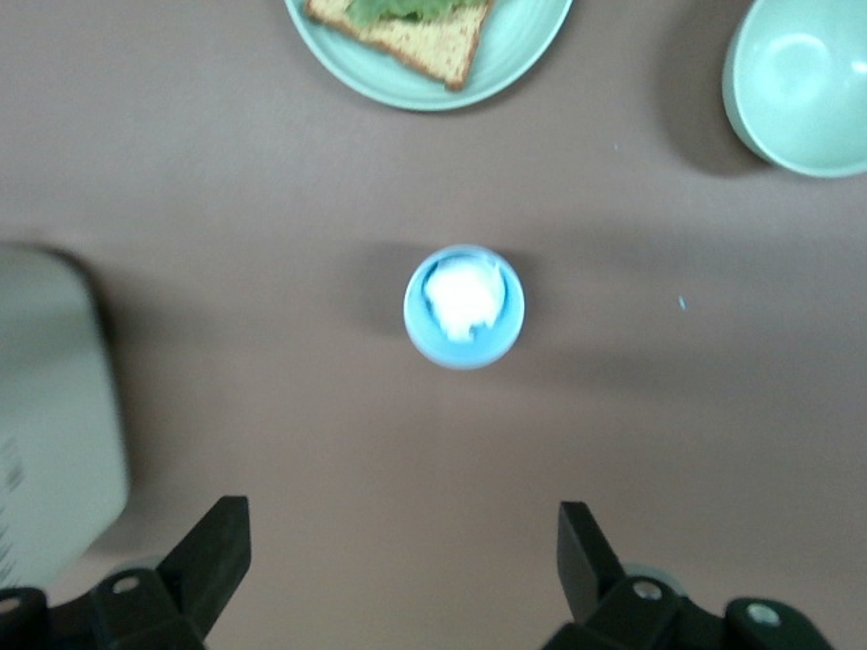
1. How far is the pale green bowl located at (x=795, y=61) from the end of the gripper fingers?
Looks like 0.407 metres.
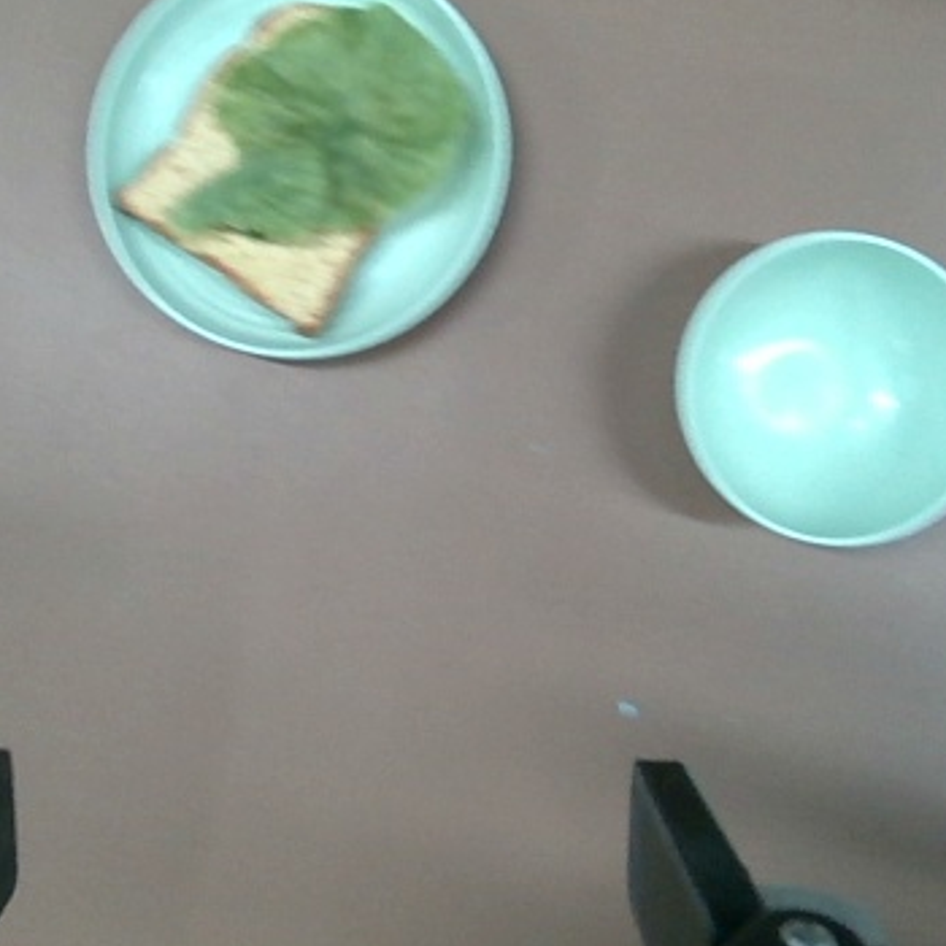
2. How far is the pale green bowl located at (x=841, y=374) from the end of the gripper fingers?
Looks like 0.407 metres.
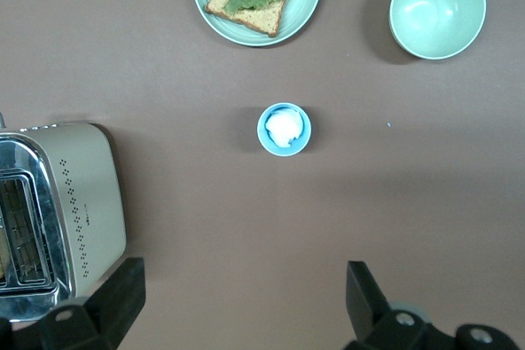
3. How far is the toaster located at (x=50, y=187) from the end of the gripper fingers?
Looks like 0.375 metres.
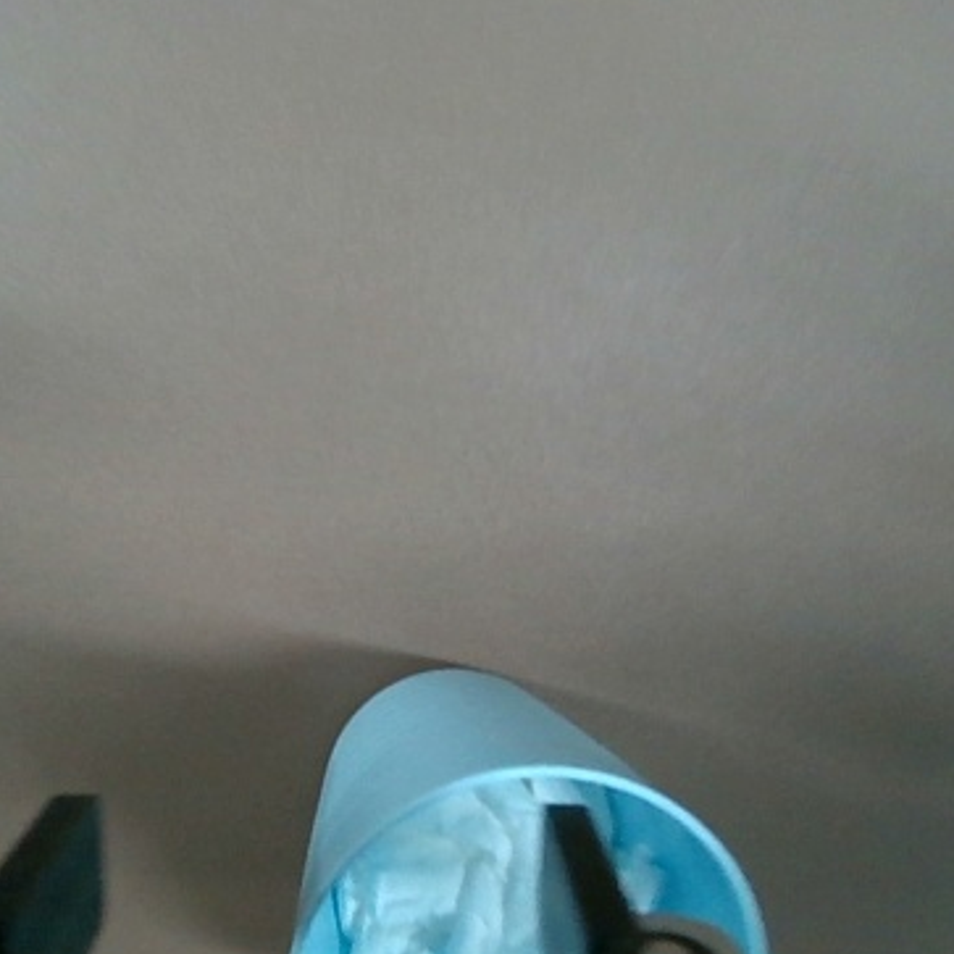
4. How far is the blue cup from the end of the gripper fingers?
Looks like 0.035 metres.
